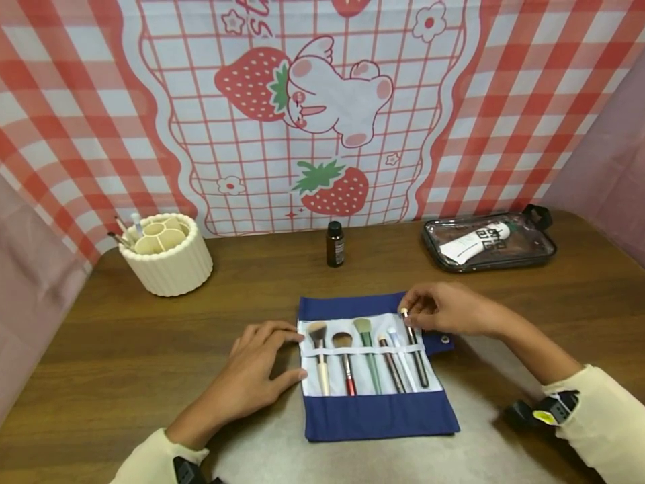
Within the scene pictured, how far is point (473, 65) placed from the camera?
49.0cm

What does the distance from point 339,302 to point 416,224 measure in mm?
302

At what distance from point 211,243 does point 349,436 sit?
0.470 metres

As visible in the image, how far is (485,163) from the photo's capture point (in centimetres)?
64.0

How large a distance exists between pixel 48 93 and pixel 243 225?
14.50 inches

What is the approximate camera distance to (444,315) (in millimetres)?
421

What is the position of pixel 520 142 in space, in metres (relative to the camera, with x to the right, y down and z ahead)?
(0.363, -0.203, 0.614)

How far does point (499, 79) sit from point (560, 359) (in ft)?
1.477

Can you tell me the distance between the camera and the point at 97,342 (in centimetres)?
48.7

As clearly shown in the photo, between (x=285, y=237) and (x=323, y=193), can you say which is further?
(x=285, y=237)

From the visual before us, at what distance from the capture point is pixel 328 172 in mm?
571

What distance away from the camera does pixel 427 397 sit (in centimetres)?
41.9

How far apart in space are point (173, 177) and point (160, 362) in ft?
1.090

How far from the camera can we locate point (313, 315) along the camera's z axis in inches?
20.54

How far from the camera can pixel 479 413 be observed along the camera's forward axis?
41.9cm

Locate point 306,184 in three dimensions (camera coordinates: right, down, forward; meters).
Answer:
(-0.029, -0.117, 0.588)

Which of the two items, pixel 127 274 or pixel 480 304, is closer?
pixel 480 304

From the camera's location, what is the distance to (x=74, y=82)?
1.350 ft

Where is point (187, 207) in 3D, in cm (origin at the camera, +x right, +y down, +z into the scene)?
(-25.9, -7.3, 60.8)

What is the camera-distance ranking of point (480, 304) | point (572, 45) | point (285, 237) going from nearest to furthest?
point (480, 304) → point (572, 45) → point (285, 237)

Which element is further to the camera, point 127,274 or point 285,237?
point 285,237

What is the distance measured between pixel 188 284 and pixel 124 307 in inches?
4.59

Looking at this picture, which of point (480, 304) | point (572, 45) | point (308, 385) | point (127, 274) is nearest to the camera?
point (480, 304)
